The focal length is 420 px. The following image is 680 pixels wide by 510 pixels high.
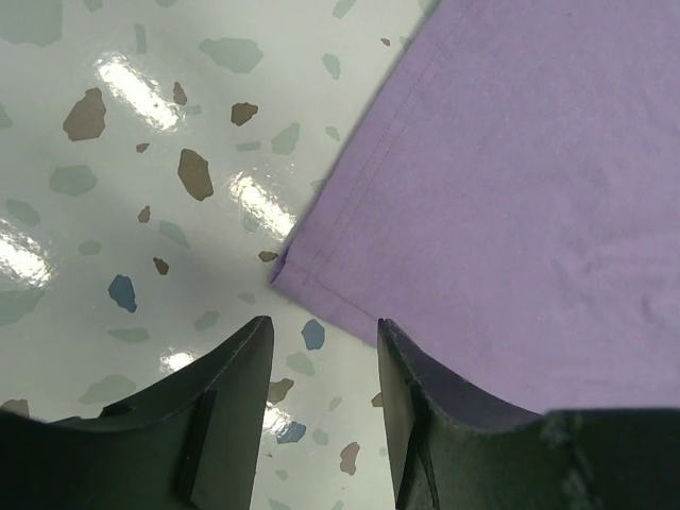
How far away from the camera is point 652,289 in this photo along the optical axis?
12.79 inches

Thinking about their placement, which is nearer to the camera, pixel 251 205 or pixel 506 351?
pixel 251 205

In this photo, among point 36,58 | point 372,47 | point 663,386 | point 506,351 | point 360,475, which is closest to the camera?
point 36,58

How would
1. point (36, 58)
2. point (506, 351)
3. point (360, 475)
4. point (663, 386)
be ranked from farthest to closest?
point (663, 386) → point (506, 351) → point (360, 475) → point (36, 58)

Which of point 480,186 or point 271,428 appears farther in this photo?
point 480,186

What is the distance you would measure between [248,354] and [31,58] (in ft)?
0.430

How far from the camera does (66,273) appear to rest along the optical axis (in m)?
0.156

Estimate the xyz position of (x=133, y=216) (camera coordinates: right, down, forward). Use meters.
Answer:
(-0.085, -0.017, 0.163)

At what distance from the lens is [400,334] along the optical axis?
121 mm

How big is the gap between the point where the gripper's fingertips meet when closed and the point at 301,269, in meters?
0.053

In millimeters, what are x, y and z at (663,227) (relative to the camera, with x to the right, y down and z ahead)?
(246, -24, 318)

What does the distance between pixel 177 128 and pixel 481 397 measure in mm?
150

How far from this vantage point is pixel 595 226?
0.283 m

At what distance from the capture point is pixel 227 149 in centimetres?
17.5

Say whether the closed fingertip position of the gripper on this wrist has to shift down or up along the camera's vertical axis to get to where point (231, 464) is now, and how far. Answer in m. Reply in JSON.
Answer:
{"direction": "down", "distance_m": 0.021}

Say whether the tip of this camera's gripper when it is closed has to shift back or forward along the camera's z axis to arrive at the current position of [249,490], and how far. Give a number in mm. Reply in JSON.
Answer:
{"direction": "back", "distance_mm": 40}

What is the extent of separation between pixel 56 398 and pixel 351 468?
146 mm

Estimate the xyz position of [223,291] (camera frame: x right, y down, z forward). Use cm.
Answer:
(-5.4, 1.5, 18.3)

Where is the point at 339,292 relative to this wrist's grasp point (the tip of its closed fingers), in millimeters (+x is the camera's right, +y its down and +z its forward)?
(4, -7, 59)

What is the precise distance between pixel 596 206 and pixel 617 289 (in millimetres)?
70

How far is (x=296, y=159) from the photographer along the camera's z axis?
0.618 feet

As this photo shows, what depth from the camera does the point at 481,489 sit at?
50mm

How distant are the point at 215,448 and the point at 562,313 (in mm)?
267

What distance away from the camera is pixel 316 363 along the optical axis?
20.8cm

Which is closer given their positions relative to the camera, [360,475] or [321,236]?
[321,236]

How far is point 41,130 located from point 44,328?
0.074m

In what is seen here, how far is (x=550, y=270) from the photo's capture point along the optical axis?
0.270 m
